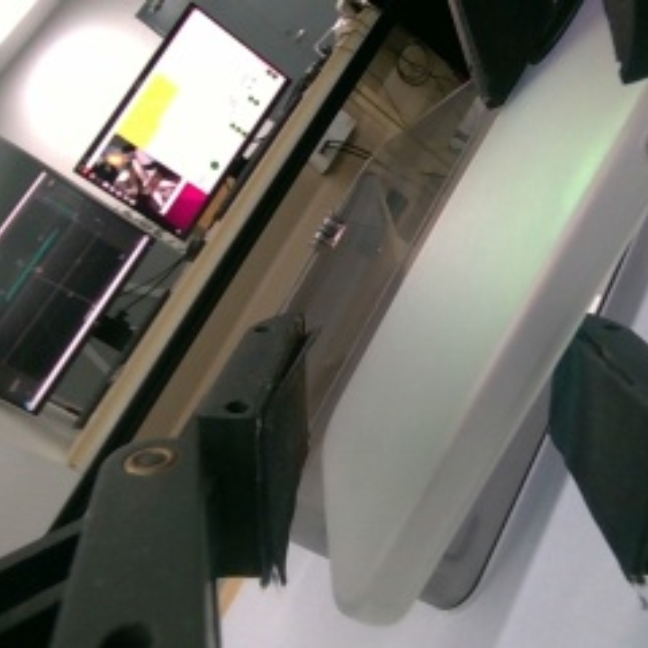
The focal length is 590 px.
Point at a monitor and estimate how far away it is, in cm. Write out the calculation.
Location: (201, 98)
Edge pixels: (128, 206), (241, 44)
Size in pixels = √((241 - 128)² + (206 - 44)²) = 198 px
Physical size ≈ 59.4 cm
Distance = focal length · physical size / size in pixels = 590 · 59.4 / 198 = 177.0 cm
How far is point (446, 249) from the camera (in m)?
0.134
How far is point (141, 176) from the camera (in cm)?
169.8
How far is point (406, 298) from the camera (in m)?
0.147
